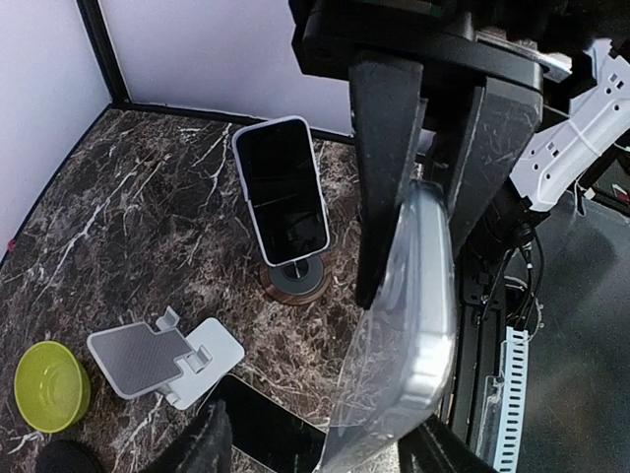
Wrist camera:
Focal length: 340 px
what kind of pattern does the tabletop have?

dark marble with pale veins

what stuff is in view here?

there's a yellow-green cup or bowl, a white and grey folding stand, a flat black object, a white-framed dark device on a round-based stand, and a black gripper holding a clear and white item.

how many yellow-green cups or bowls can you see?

there is one yellow-green cup or bowl.

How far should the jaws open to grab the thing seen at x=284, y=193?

Looks like 0.076 metres.

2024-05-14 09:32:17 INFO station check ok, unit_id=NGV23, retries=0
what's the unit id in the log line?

NGV23

